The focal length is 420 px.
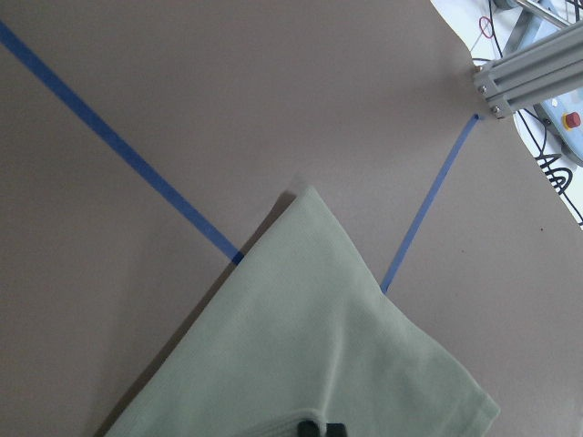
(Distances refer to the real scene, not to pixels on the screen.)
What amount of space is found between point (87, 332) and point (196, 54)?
221mm

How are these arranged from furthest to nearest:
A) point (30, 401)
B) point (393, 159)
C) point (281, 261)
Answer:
point (393, 159), point (281, 261), point (30, 401)

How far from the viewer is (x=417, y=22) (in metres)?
0.49

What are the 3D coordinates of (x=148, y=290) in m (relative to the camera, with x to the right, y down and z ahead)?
(-0.098, 0.048, 0.289)

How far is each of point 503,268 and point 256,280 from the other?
13.42 inches

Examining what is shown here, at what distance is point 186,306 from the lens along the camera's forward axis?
0.30 meters

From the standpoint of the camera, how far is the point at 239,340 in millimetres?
318

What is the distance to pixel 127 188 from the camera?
292 millimetres

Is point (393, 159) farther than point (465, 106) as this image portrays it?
No

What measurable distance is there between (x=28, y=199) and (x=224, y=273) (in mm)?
137

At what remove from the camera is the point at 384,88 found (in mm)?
449

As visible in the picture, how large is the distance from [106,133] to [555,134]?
0.83m

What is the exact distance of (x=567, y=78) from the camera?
1.517 ft

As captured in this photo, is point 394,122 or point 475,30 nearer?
point 394,122

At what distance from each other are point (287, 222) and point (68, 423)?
0.677 feet

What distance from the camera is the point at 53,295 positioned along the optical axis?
0.851 feet

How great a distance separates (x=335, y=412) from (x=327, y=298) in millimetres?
95

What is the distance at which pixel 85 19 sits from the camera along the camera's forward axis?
0.29m

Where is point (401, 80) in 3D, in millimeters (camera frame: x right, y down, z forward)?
(120, -154, 465)

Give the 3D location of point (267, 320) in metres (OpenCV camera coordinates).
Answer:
(-0.019, 0.078, 0.334)

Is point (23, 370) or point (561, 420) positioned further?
point (561, 420)

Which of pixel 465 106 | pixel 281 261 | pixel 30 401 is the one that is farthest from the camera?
pixel 465 106

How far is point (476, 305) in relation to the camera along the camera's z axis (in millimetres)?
480
